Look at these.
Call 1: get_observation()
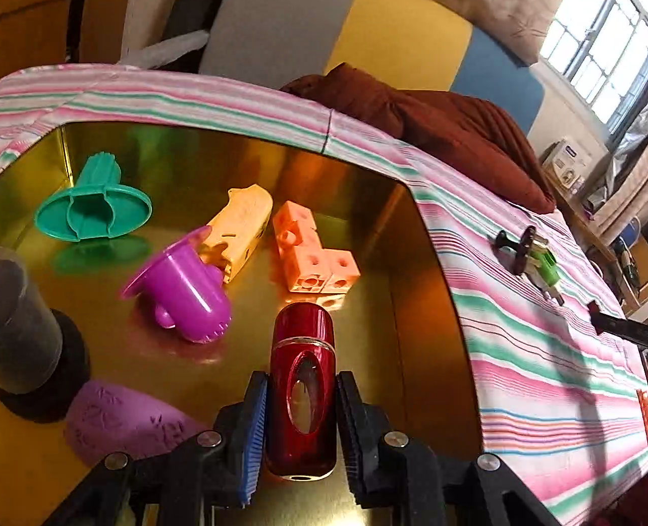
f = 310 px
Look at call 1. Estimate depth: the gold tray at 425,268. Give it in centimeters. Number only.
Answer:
17.3
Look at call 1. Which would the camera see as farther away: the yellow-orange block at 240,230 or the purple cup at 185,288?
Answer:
yellow-orange block
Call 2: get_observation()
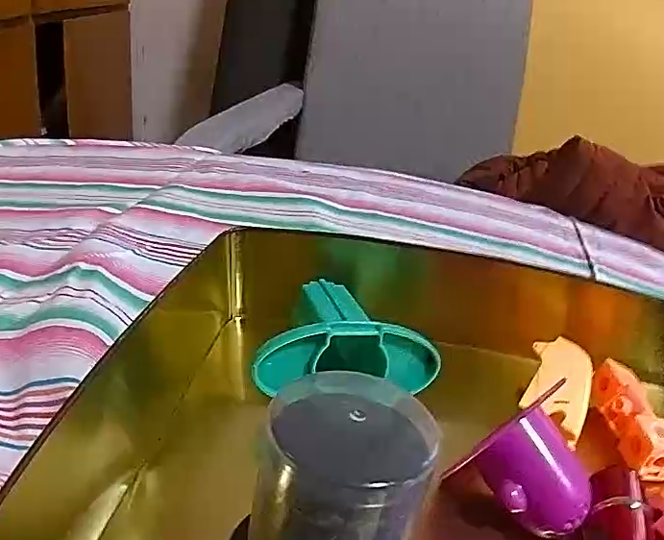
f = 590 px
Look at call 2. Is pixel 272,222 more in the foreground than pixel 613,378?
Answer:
no
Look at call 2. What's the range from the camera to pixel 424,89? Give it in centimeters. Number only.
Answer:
101.2
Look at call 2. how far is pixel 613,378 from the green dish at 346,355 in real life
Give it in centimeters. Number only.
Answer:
12.5
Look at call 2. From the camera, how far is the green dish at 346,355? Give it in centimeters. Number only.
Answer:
23.2
